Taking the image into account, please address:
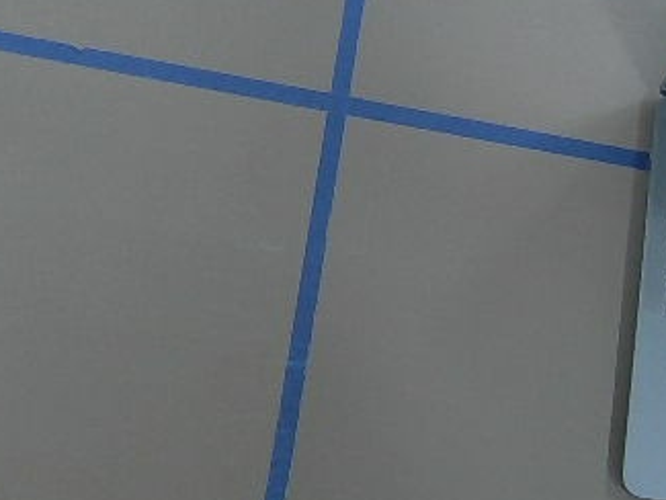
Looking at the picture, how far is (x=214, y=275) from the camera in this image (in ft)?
1.57

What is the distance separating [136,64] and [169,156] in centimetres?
5.1

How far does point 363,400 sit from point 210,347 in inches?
3.19

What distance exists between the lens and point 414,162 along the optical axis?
0.50 meters

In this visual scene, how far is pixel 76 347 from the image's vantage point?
0.47 m

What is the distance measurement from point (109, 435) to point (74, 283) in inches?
3.02

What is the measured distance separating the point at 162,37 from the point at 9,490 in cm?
23.9

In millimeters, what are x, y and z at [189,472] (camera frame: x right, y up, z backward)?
(-70, -108, -460)

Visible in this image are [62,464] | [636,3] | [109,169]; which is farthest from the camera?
[636,3]

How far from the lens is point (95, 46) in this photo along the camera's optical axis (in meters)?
0.50

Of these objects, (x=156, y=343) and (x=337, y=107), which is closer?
(x=156, y=343)

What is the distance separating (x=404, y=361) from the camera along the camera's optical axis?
1.570 feet

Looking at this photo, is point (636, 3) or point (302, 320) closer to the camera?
point (302, 320)

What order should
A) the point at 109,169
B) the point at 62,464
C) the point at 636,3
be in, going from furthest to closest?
1. the point at 636,3
2. the point at 109,169
3. the point at 62,464

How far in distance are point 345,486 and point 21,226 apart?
20.5cm

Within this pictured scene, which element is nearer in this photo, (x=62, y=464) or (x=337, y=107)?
(x=62, y=464)

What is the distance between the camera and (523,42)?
51.7cm

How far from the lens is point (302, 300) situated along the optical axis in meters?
0.48

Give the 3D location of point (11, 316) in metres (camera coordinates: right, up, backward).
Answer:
(-0.157, -0.033, -0.468)

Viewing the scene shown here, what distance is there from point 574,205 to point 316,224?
0.450ft

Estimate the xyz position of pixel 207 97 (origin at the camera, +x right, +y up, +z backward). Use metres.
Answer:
(-0.064, 0.078, -0.497)

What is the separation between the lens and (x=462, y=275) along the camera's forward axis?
1.606 feet

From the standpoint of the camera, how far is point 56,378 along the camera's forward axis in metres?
0.46
